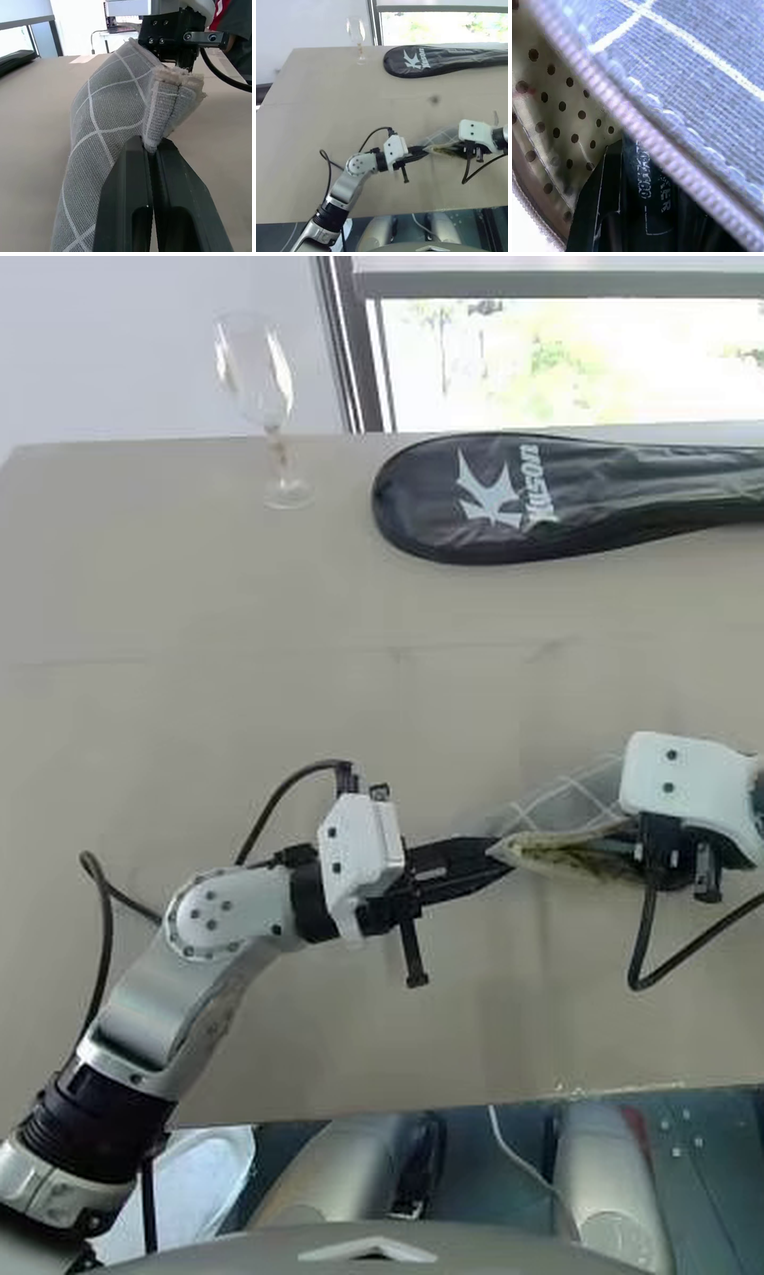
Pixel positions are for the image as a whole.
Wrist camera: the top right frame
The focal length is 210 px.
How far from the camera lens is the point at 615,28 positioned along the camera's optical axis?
6.0 cm

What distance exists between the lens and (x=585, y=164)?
0.281 ft

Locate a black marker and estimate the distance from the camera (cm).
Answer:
(640, 210), 6.6 cm

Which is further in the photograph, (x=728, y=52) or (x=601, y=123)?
(x=601, y=123)

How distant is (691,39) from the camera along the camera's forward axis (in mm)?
62

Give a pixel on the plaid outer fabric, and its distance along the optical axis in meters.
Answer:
(712,68), 0.061 meters

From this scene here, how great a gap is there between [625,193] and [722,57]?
50mm

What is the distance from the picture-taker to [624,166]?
0.223 feet

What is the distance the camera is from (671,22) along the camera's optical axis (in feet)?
0.205

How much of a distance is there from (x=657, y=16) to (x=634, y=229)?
0.067 m

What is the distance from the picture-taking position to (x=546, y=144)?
81mm

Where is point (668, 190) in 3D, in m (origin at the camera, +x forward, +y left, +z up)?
(0.066, -0.010, -0.020)

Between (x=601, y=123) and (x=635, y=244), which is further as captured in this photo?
(x=601, y=123)

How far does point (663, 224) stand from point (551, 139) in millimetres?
53

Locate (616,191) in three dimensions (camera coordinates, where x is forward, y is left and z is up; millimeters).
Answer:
(60, 6, -19)

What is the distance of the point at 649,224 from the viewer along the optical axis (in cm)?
6.4

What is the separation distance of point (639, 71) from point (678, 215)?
0.044 metres

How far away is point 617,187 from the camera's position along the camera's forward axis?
6.1 centimetres
